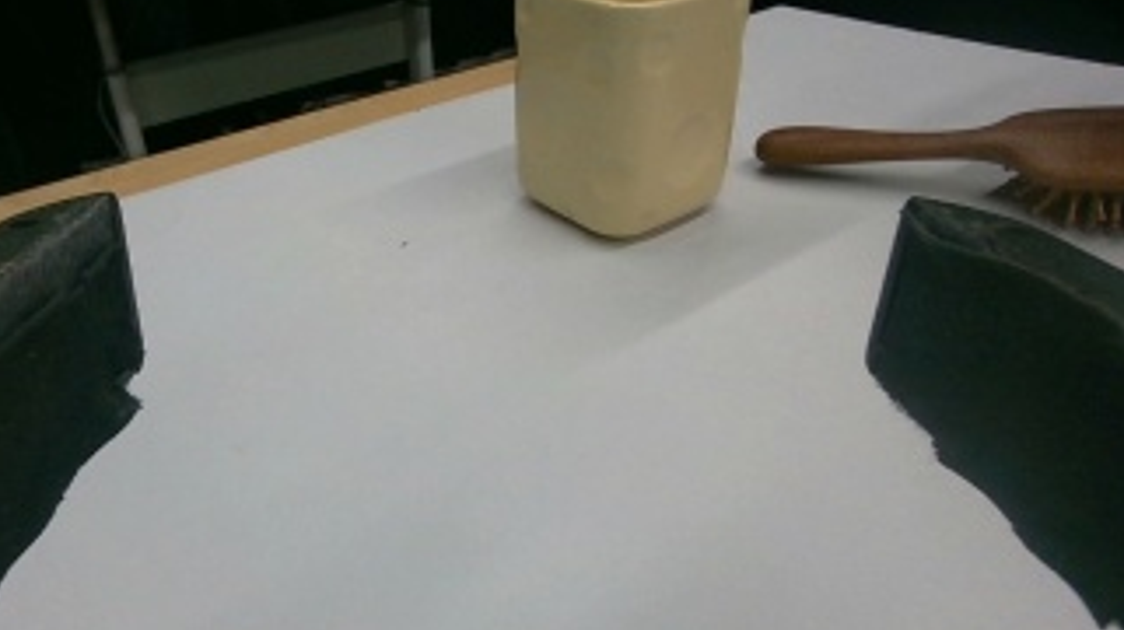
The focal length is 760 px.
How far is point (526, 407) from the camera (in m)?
0.263
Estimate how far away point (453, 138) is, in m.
0.473
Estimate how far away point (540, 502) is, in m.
0.228
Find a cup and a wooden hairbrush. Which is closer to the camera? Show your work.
Cup: at (628, 22), depth ≈ 29.5 cm
Wooden hairbrush: at (1097, 159), depth ≈ 32.7 cm
Comparison: 29.5 < 32.7
Closer: cup
